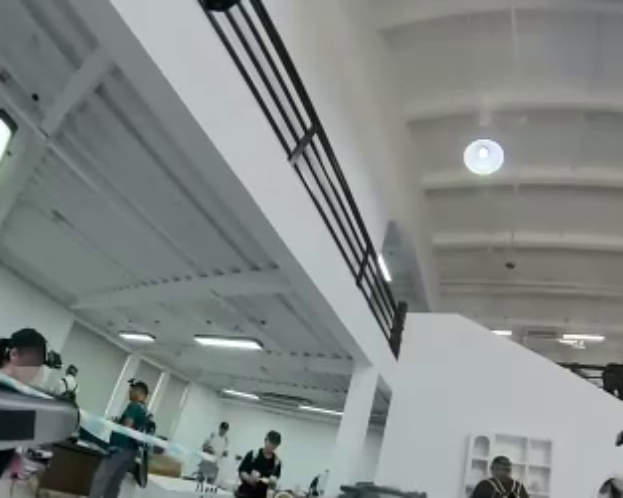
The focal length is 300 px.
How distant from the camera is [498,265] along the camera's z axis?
21.702 ft

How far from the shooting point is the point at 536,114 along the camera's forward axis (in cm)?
431.8

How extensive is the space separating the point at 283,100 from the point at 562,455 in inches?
187.68

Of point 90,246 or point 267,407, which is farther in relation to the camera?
point 267,407

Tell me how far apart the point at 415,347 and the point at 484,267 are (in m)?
3.92

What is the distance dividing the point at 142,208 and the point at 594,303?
31.550 ft

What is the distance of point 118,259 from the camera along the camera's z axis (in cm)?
362.0

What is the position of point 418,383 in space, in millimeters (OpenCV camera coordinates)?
(1526, 1856, 3790)

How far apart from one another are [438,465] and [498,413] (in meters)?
1.04

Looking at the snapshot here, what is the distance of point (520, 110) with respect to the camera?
4.39 meters

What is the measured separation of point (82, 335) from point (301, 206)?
640.1 centimetres

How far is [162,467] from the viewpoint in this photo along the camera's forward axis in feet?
16.64

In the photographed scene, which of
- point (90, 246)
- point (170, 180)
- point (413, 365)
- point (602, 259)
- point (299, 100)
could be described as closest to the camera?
point (170, 180)

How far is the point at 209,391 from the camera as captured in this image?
25.613 ft

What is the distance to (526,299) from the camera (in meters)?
6.93

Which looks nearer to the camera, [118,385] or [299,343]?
[299,343]

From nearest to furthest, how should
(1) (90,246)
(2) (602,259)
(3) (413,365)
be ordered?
(1) (90,246)
(3) (413,365)
(2) (602,259)

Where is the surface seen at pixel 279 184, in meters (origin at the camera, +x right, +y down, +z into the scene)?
(-0.214, -0.437, 2.126)

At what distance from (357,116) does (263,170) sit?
8.716 ft

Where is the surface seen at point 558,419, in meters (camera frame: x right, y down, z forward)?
(3.072, 1.907, 2.561)

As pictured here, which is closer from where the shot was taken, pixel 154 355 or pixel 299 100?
pixel 299 100

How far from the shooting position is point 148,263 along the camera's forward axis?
3.50 metres

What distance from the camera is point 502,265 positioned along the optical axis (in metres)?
6.58
